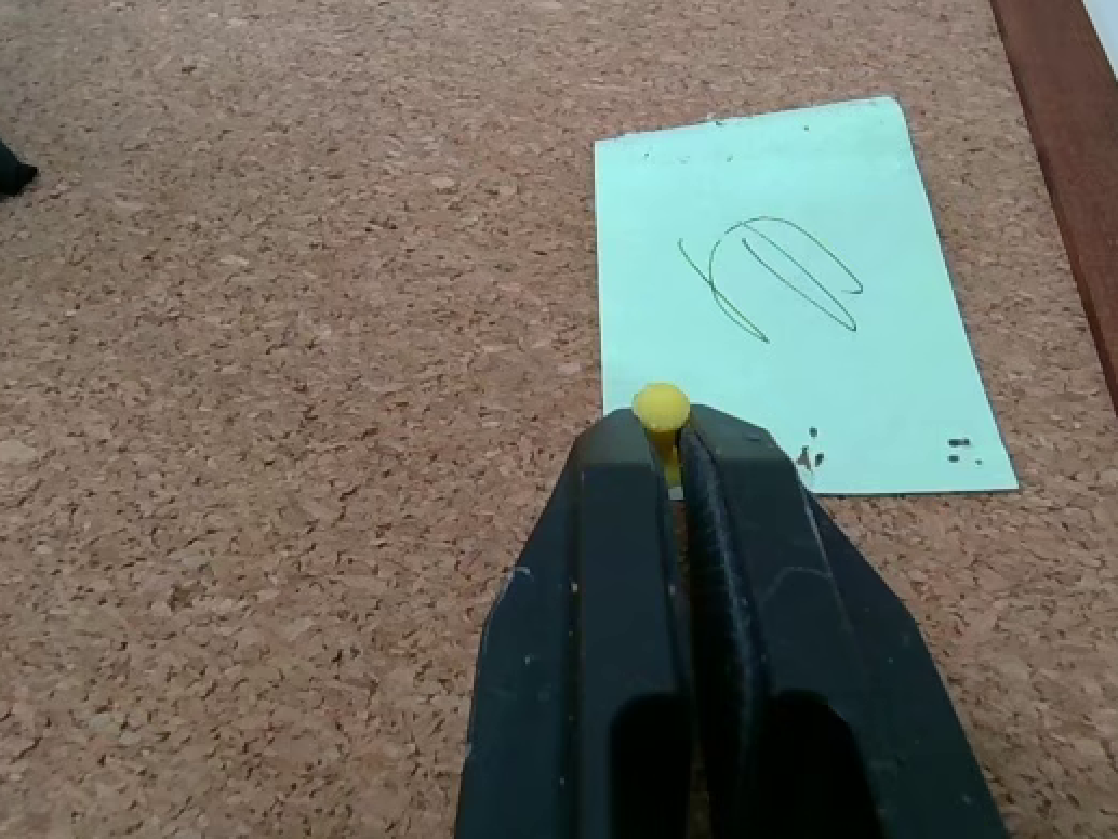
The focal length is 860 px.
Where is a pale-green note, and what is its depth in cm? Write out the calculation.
Location: (792, 295)
Edge pixels: (598, 343), (954, 292)
Size in the image = sqrt((954 - 598)^2 + (343 - 292)^2) = 360 px
Physical size: about 5.2 cm
Depth = focal length * physical size / size in the image = 860 * 5.2 / 360 = 12.4 cm
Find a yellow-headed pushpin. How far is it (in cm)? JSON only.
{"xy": [662, 409], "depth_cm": 9.6}
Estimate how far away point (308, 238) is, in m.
0.133
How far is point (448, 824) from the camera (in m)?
0.079
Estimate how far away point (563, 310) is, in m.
0.122
